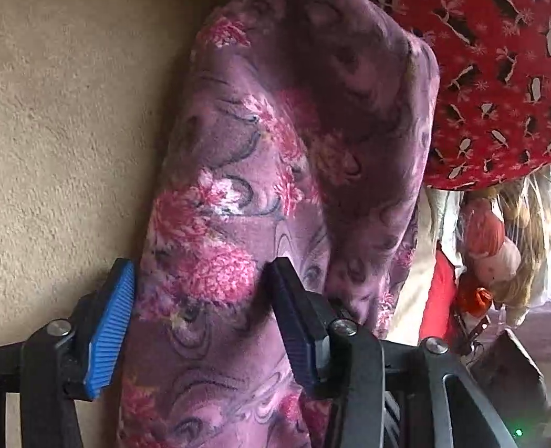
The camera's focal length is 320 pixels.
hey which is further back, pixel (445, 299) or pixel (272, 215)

pixel (445, 299)

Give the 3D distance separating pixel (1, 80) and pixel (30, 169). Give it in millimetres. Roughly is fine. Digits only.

37

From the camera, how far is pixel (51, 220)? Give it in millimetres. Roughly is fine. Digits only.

99

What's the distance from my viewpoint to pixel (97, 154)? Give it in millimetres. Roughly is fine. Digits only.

111

